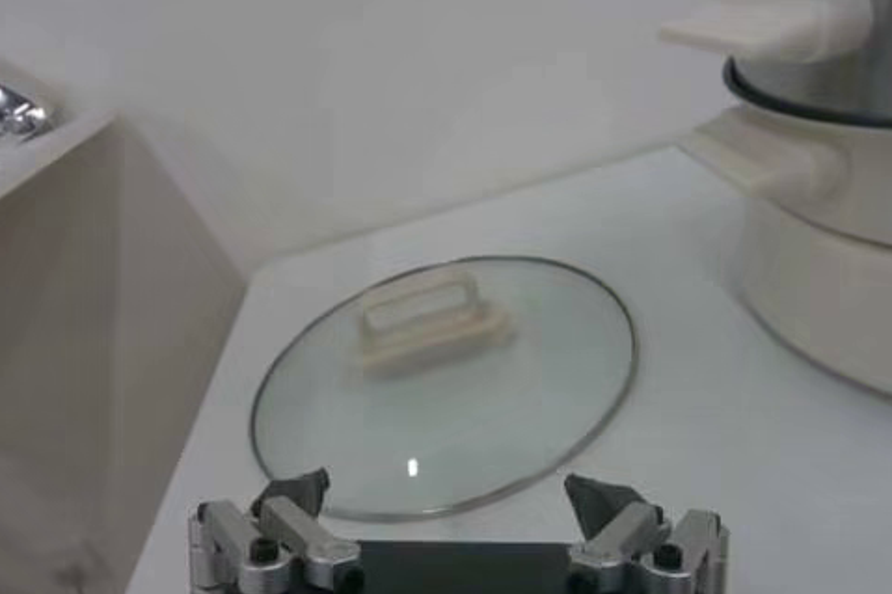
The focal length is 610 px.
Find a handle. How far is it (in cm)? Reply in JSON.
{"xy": [755, 28], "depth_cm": 24.7}
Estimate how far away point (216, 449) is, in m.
0.450
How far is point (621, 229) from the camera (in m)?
0.526
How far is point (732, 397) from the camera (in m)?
0.351
